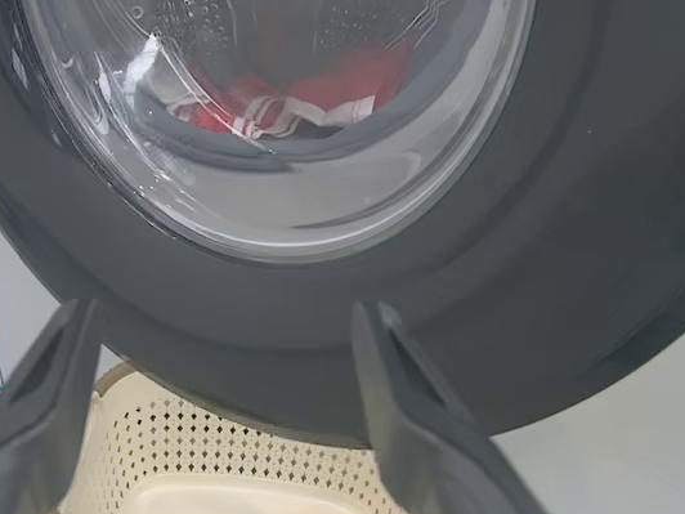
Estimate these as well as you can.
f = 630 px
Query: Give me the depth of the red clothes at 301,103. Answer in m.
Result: 0.484 m.
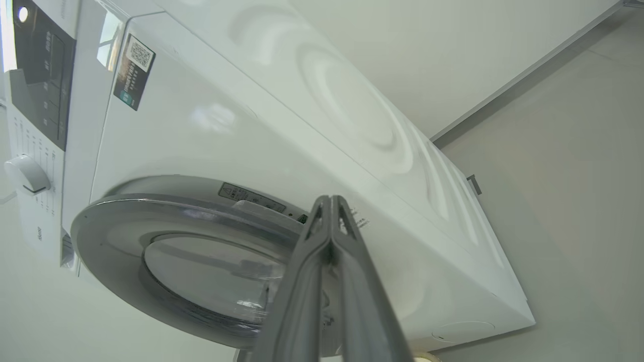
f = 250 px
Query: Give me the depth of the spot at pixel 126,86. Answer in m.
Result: 0.214 m.
